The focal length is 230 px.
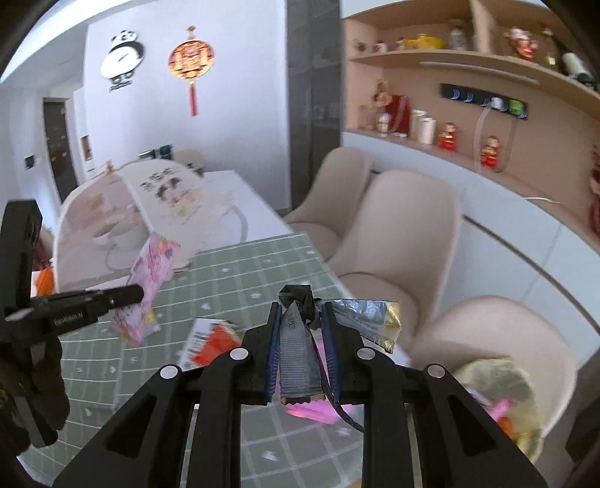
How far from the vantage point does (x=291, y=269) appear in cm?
49.5

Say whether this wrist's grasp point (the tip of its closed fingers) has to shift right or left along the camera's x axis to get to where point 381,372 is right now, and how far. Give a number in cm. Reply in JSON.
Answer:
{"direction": "right", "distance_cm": 2.5}

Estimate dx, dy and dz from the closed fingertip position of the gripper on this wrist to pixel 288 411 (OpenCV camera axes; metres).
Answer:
(-0.017, 0.168, 0.119)

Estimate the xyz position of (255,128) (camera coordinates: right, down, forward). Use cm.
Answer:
(-39.8, -109.9, 182.4)

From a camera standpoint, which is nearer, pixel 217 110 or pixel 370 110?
pixel 370 110

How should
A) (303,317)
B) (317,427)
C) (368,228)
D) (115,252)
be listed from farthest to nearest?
(368,228), (115,252), (317,427), (303,317)

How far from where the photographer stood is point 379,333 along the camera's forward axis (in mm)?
118

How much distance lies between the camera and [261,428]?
23.3cm

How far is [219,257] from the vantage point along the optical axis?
0.528 metres

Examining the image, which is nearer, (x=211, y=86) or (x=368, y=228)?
(x=368, y=228)

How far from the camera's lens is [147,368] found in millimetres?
284

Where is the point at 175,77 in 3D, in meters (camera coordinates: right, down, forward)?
(-1.007, -1.398, 1.260)

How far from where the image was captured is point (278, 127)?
74.95 inches

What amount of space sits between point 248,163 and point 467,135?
1.765m

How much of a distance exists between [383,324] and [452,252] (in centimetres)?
74.0

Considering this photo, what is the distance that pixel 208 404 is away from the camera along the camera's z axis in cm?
5.0

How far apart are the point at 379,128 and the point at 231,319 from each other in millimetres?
1275

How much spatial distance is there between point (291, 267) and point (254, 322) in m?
0.161

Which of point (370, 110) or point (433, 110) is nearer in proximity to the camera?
point (433, 110)

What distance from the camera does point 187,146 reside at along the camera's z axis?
1642mm

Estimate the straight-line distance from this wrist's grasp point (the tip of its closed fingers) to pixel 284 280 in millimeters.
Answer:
341

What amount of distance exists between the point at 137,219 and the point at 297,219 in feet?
2.994

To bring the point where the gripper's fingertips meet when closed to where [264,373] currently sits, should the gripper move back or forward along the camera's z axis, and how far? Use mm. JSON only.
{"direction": "back", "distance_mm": 60}

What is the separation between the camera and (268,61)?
1.493 m

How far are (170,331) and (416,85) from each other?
1.516 metres

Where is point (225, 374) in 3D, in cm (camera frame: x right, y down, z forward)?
(-2.4, 3.9, 6.4)

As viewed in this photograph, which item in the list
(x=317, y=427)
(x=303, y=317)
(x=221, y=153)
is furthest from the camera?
(x=221, y=153)
